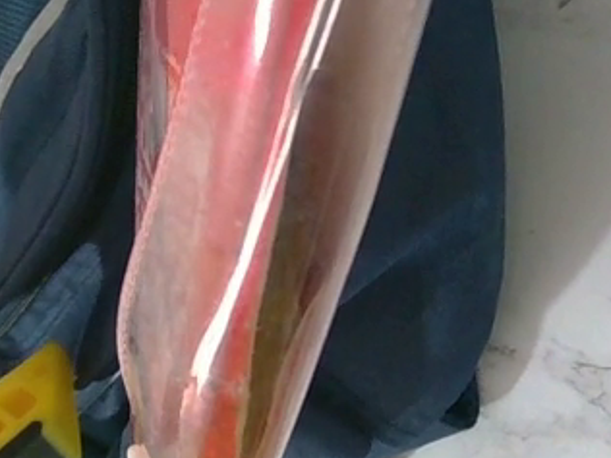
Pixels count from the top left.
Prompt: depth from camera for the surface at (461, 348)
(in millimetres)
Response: around 225 millimetres

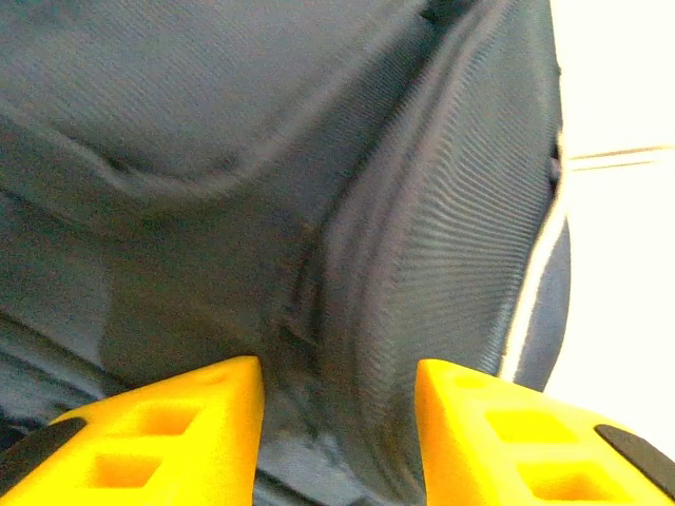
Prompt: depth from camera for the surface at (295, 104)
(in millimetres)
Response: around 82 millimetres

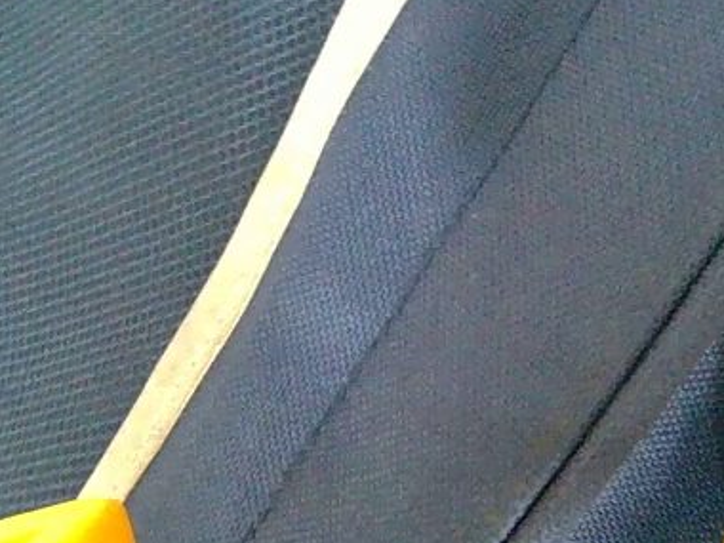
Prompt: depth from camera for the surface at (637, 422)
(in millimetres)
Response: around 87 millimetres

